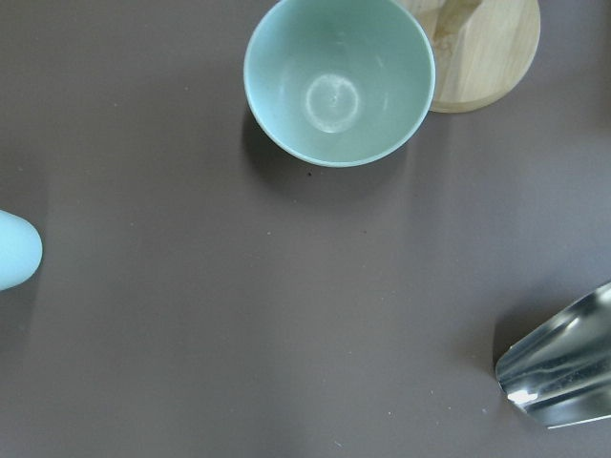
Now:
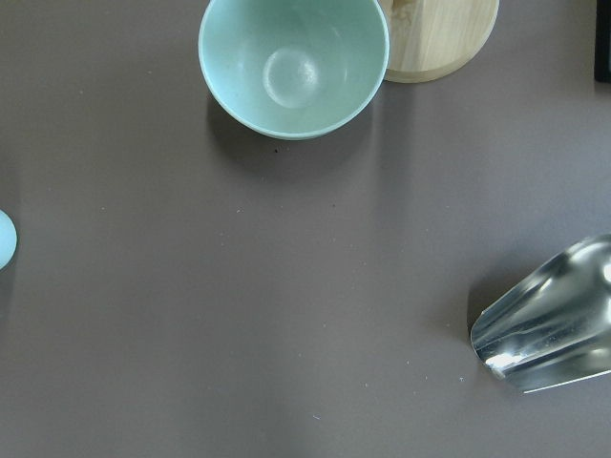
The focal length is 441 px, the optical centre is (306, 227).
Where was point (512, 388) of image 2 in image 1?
[534, 422]
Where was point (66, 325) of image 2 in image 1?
[90, 341]
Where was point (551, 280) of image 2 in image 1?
[578, 318]
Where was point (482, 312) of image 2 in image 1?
[510, 347]
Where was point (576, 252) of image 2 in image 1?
[604, 292]
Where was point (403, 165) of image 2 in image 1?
[436, 195]
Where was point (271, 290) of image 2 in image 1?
[299, 314]
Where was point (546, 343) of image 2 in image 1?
[568, 381]
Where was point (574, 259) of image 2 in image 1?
[602, 298]
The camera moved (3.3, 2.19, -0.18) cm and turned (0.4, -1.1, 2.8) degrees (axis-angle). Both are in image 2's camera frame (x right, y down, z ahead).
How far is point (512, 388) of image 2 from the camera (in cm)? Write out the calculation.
Same point in image 1: (534, 422)
Lens distortion: small
Without the rotation = (534, 422) rotated by (-0.4, 1.1, -2.8) degrees = (555, 416)
Parallax in x = 555 − 512 = 43 px
Pixels from centre = 555 − 306 = 249 px
Depth = (focal length × move right − pixels from centre × move ahead) / parallax = (441 × 3.3 − 249 × (-0.18)) / 43 = (1455.3 − (-44.82)) / 43 = 1500.12 / 43 = 34.9 cm
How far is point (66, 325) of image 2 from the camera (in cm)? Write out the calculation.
Same point in image 1: (90, 341)
Lens distortion: small
Without the rotation = (90, 341) rotated by (-0.4, 1.1, -2.8) degrees = (106, 353)
Parallax in x = 106 − 66 = 40 px
Pixels from centre = 106 − 306 = -200 px
Depth = (focal length × move right − pixels from centre × move ahead) / parallax = (441 × 3.3 − (-200) × (-0.18)) / 40 = (1455.3 − 36) / 40 = 1419.3 / 40 = 35.5 cm
